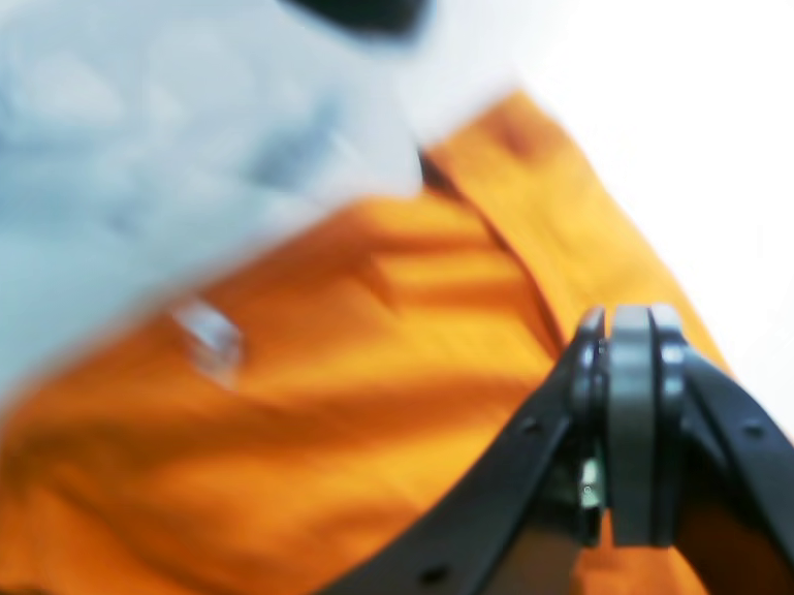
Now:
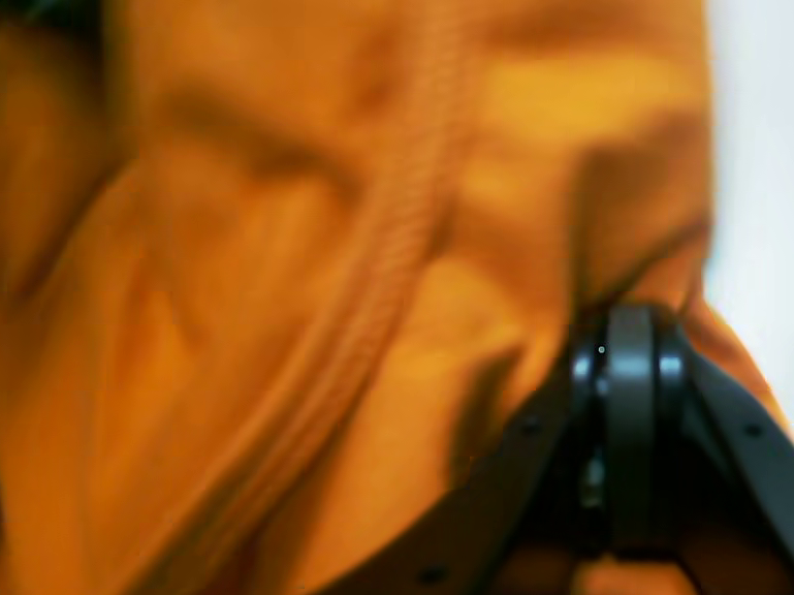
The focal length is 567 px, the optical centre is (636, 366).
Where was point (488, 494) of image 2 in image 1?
on the gripper
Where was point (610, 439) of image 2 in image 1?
on the gripper
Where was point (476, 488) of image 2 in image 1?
on the gripper
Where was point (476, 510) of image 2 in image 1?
on the gripper
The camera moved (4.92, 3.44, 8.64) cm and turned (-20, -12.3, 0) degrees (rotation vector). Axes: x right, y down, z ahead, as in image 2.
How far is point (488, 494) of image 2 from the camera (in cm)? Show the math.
In image 1: it moves with the camera, so can't triangulate
Estimated depth ≈ 7.0 cm
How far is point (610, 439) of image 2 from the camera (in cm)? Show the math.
In image 1: it moves with the camera, so can't triangulate
Estimated depth ≈ 9.3 cm
